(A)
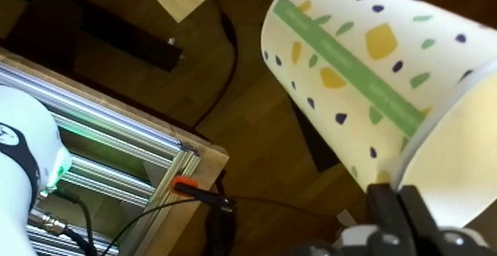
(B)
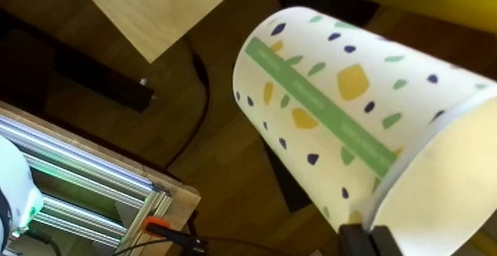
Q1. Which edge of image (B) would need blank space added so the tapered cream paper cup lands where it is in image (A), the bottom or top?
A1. Bottom.

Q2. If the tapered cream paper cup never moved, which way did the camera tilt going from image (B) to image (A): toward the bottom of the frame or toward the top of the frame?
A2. Toward the bottom of the frame.

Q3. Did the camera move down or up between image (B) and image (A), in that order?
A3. Down.

